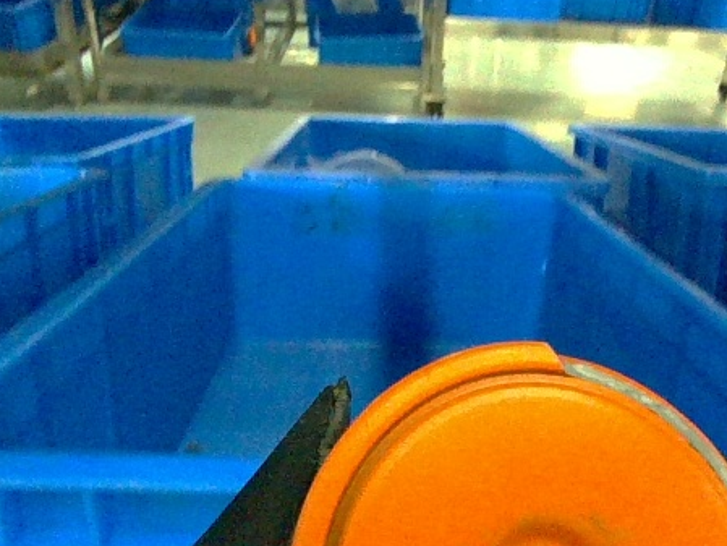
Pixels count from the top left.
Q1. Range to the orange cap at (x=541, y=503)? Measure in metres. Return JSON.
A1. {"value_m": 0.060}

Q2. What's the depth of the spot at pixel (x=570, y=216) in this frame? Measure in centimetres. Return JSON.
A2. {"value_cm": 53.5}

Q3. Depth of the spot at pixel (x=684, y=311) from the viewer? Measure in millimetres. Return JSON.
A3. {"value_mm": 331}

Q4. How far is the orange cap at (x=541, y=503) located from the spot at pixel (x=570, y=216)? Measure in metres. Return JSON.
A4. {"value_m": 0.505}

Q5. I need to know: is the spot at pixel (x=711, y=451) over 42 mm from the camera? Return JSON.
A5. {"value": true}

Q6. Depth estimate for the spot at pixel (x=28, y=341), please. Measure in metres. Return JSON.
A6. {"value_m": 0.268}

